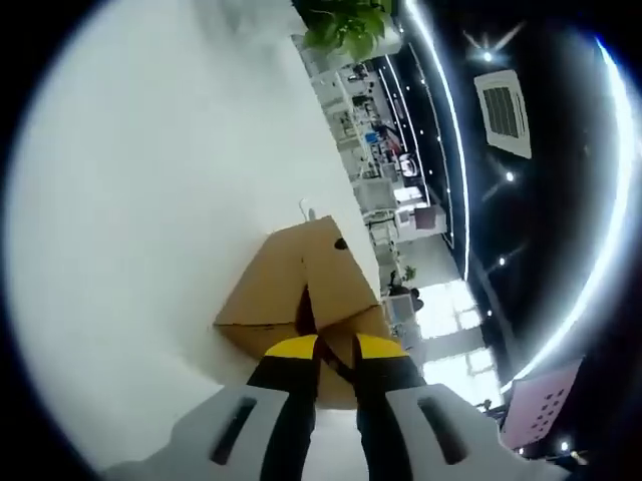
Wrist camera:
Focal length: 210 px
The spot at pixel x=173, y=252: more than 6 cm from the lens or not?
Yes.
Would you say the spot at pixel x=229, y=101 is behind the spot at pixel x=302, y=104, depth-wise, from the camera's view?
No.
Which of the two, the spot at pixel x=176, y=299 or the spot at pixel x=225, y=86, is further from the camera?
The spot at pixel x=225, y=86.
